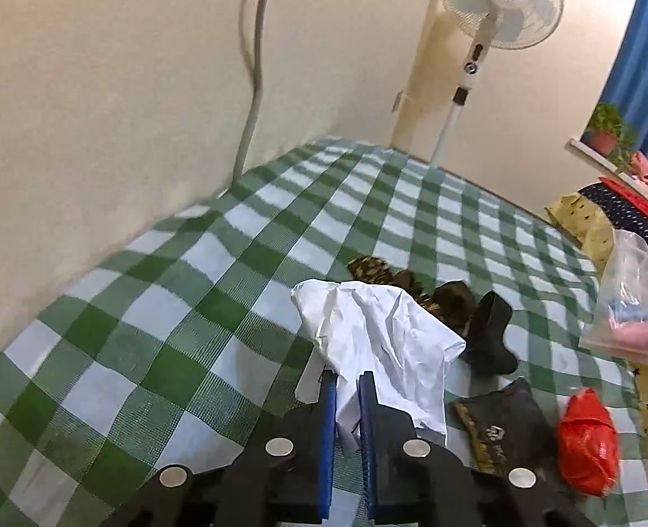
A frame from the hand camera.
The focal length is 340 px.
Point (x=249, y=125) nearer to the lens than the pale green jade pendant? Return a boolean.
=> This photo doesn't show any pale green jade pendant.
Give a pixel on the green-checked tablecloth, and its distance along the optical axis in cm.
=> (x=137, y=344), 15 cm
Farther one, point (x=312, y=148) or point (x=461, y=119)?
=> point (x=461, y=119)
How far off is the dark flat packet from whoever took this picture? Roughly is fine.
=> approx. 18 cm
Compare the depth of point (x=313, y=208) and point (x=457, y=133). Which is farther?
=> point (x=457, y=133)
Find a red plastic bag. Give the pixel, then the depth in cm.
=> (x=586, y=442), 15 cm
